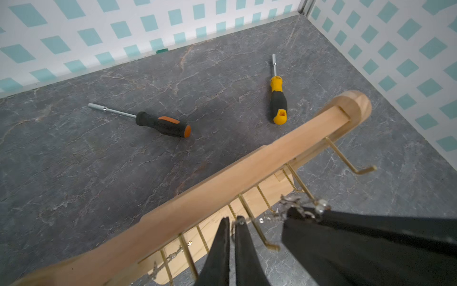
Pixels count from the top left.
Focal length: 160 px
**Question:** Based on this wrist cam shot, is the screwdriver near (165, 124) left of where the TCP is now? (Y/N)
**Answer:** Y

**Question:** Moving forward 15 in along where it's aimed, does the hand stay short of the screwdriver near (165, 124)? (Y/N)
**Answer:** N

